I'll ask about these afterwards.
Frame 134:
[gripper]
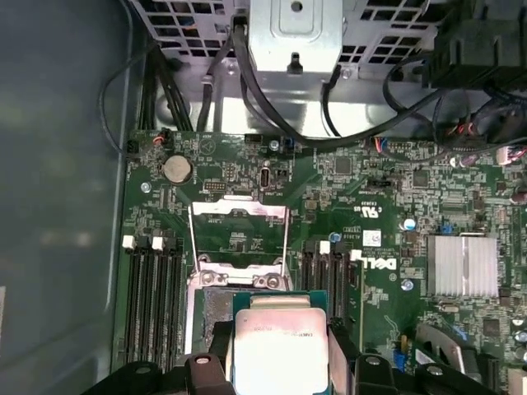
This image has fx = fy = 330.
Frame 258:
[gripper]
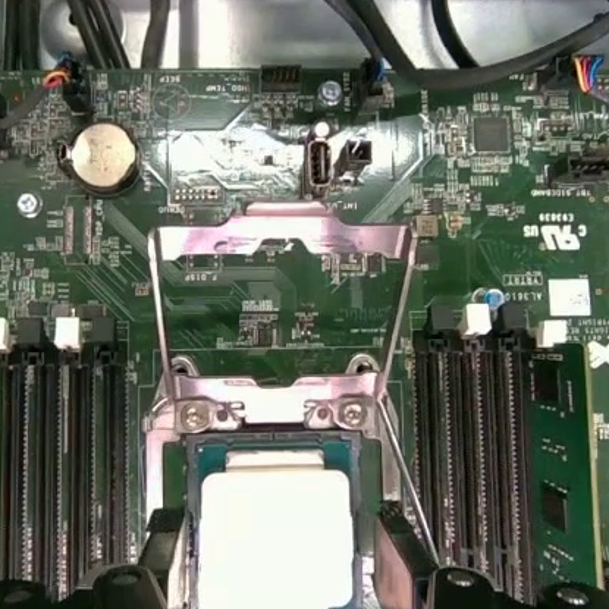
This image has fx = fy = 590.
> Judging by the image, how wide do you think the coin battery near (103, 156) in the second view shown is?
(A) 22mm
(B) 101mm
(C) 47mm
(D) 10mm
(A)
